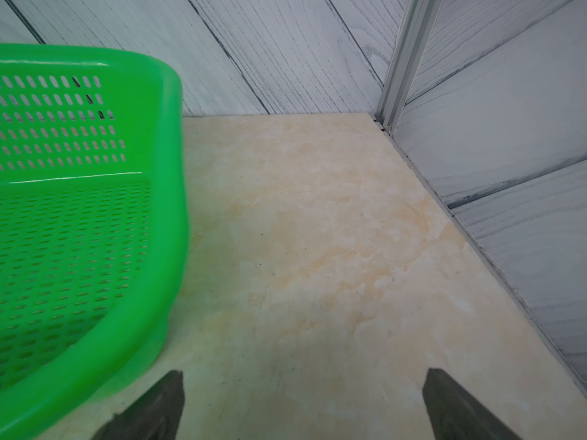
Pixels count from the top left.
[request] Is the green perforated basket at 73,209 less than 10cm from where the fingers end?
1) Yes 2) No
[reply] 2
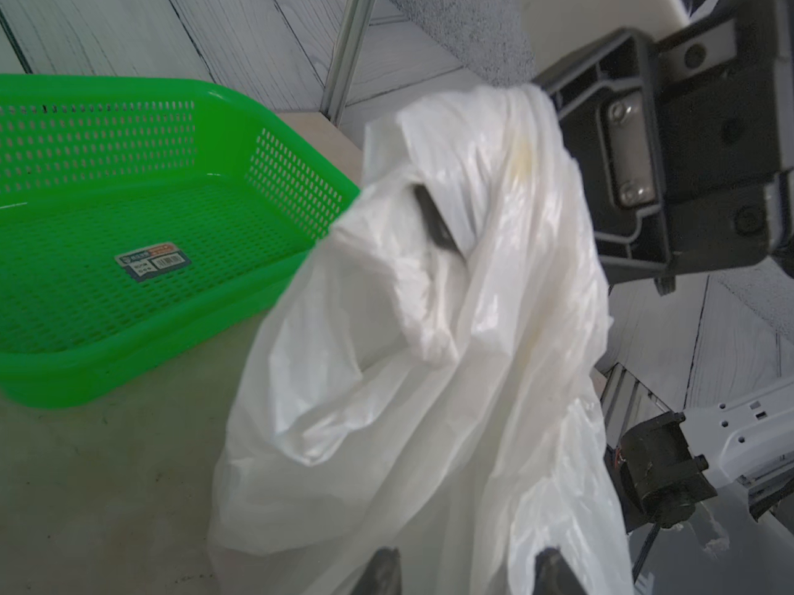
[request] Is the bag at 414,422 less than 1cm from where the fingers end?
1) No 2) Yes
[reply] 1
